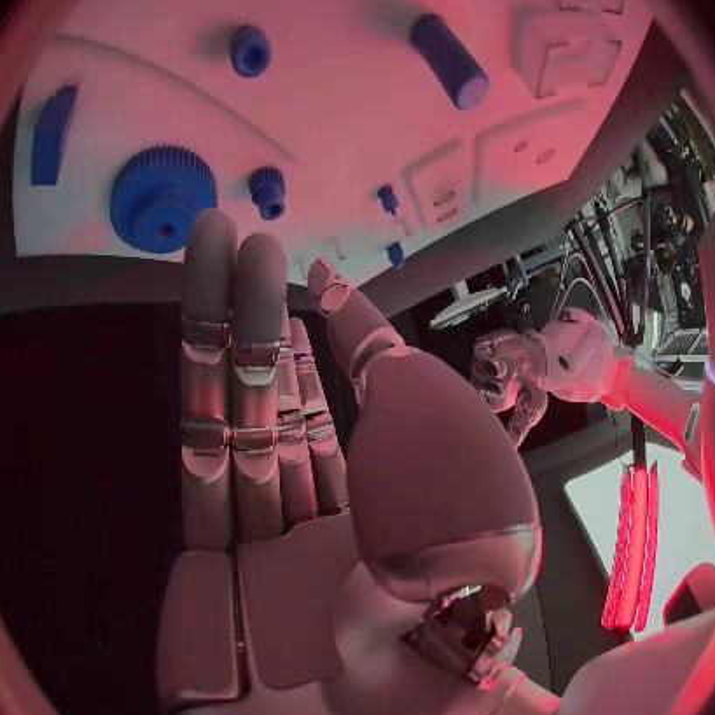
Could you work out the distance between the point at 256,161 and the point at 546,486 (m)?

2.996 m.

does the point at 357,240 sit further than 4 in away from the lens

Yes.

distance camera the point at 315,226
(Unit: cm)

19.3 cm.

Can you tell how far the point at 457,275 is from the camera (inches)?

22.0 in.

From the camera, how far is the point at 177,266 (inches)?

6.2 in.

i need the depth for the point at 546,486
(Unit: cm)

190.2 cm.

